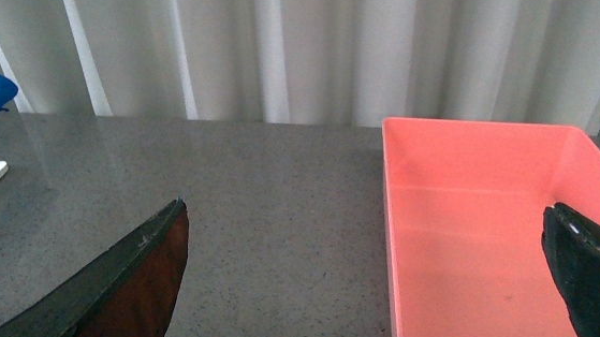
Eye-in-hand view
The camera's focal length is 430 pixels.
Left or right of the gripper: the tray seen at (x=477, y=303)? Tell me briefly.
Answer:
It's right for the tray seen at (x=477, y=303).
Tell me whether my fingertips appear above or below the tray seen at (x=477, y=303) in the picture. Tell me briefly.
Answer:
In the picture, the fingertips are above the tray seen at (x=477, y=303).
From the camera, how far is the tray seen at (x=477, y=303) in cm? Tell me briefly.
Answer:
Maybe 41.5cm.
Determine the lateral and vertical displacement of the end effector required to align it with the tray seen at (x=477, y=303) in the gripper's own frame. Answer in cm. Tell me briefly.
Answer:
Move 14.2cm right and 29.5cm down.
